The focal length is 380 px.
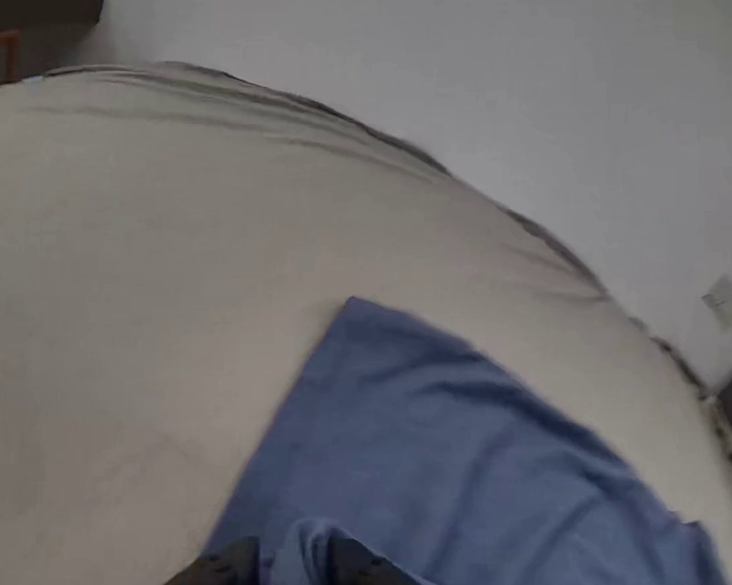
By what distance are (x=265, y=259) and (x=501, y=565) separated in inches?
10.71

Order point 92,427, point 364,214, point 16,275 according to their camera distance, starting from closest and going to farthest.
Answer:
point 92,427
point 16,275
point 364,214

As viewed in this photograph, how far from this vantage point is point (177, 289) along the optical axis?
0.227 meters

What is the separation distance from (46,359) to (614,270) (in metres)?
1.129

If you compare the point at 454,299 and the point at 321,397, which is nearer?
the point at 321,397

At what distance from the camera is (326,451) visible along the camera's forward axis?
184mm

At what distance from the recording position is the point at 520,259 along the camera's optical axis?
0.632 m

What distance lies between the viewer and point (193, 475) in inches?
5.57

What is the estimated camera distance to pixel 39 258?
7.61 inches

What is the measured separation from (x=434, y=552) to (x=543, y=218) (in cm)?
90.7

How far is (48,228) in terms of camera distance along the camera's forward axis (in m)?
0.218

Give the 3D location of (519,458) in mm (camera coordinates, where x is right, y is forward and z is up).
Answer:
(113, 238, -110)

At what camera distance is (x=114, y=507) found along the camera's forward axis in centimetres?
11.3

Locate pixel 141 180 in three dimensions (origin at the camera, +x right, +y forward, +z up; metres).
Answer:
(-0.208, 0.316, 0.119)

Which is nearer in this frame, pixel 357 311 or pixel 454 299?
pixel 357 311

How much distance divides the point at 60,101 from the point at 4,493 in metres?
0.621

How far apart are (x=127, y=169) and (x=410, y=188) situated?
44.0cm

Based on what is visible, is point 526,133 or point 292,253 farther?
point 526,133

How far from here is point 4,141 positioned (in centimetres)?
29.2

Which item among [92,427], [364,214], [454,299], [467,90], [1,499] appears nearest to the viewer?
[1,499]

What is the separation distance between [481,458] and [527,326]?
25.1cm

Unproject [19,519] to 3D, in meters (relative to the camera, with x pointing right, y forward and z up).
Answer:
(-0.137, 0.086, -0.084)

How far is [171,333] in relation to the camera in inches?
7.79
